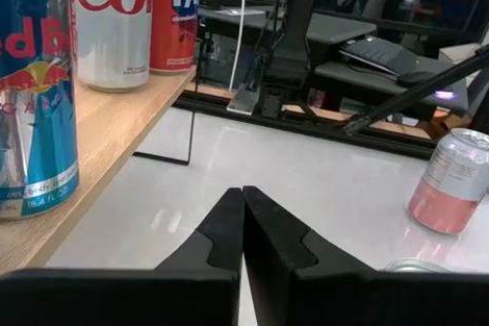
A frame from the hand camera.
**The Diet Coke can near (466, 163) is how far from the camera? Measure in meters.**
0.373 m.

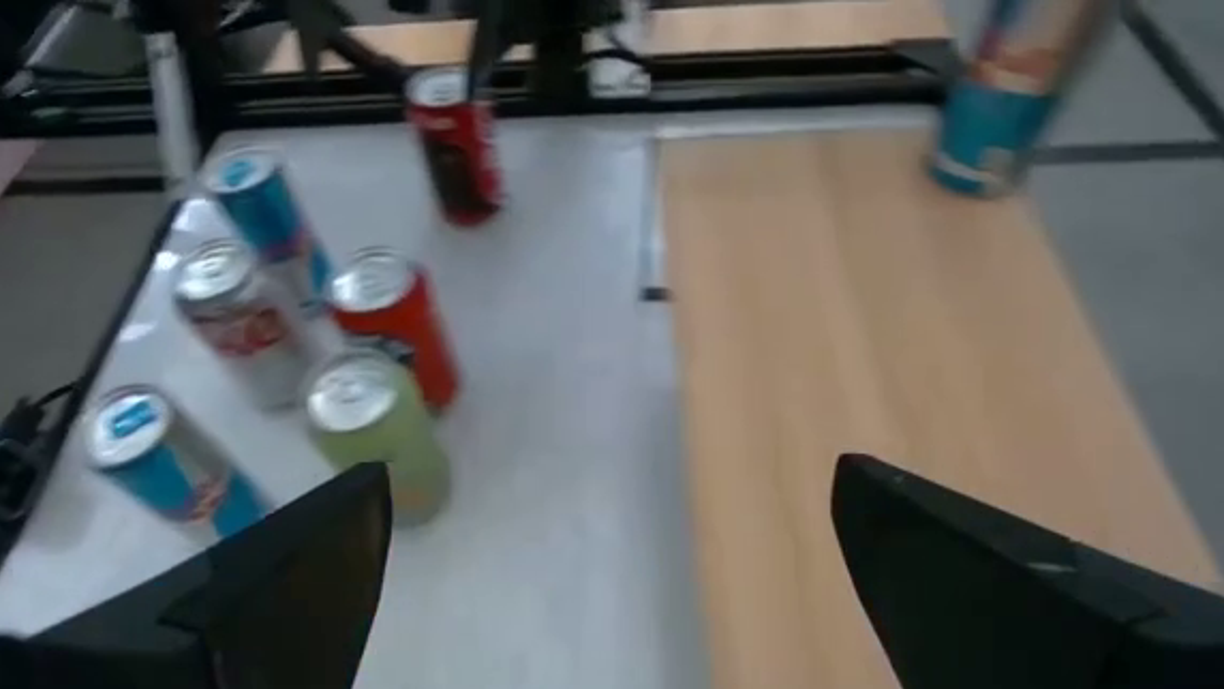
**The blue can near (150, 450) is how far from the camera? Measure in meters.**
0.360 m.

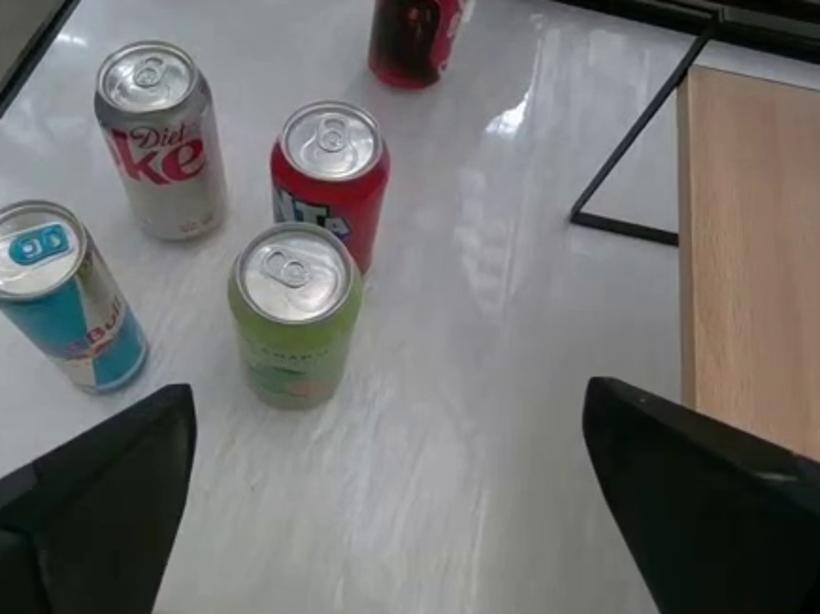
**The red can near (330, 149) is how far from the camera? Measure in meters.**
0.318 m.

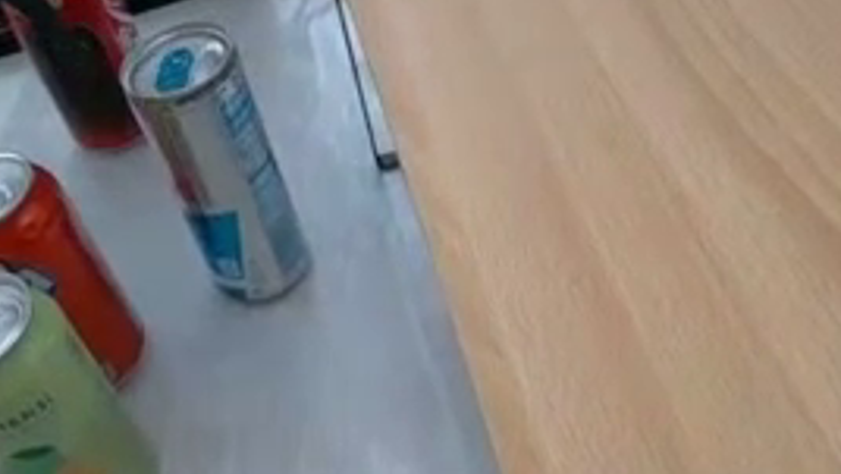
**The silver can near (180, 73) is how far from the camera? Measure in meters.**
0.436 m.

